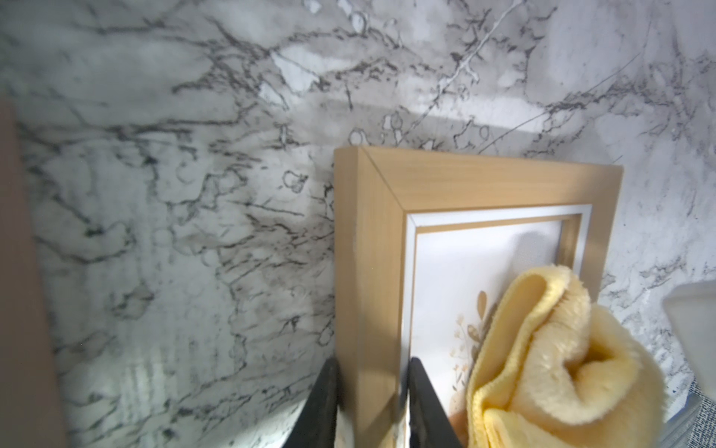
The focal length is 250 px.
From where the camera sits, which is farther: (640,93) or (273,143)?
(640,93)

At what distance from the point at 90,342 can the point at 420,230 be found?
0.307ft

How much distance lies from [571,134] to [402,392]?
14.8cm

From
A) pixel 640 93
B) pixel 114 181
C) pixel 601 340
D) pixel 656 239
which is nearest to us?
pixel 114 181

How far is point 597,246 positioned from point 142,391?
0.209 m

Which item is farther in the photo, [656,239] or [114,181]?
[656,239]

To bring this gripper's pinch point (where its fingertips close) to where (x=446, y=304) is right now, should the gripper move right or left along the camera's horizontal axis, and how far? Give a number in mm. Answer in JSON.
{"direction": "right", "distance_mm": 34}

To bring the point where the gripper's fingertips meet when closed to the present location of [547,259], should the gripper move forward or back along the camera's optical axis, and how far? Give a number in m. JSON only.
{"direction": "forward", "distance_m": 0.038}

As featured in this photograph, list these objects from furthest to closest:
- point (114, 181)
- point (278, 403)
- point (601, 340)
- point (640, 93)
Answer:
point (640, 93), point (601, 340), point (278, 403), point (114, 181)

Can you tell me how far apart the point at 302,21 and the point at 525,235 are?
4.74 inches

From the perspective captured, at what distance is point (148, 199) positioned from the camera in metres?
0.063

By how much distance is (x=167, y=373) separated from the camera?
0.072 meters

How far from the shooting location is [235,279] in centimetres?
7.5

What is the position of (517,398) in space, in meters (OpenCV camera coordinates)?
(0.066, 0.069, 0.108)

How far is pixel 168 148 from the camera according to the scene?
63 millimetres

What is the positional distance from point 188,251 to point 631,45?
0.242 metres

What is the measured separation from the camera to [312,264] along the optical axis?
0.085 meters

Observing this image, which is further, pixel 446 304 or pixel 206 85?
pixel 446 304

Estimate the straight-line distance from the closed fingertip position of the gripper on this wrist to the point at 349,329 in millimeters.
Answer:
29

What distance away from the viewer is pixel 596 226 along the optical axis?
0.135 meters

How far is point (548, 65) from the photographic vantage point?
11.6 cm

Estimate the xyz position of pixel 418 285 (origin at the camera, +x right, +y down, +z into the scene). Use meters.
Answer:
(0.020, 0.021, 0.095)

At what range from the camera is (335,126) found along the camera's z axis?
0.079 m

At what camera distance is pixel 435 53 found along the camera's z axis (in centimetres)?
8.9

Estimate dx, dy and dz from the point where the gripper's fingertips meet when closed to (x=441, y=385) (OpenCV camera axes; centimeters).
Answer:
(3.5, 1.6, 1.8)

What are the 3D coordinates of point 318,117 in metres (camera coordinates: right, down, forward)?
(-0.014, -0.032, 0.076)

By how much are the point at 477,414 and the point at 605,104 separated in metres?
0.172
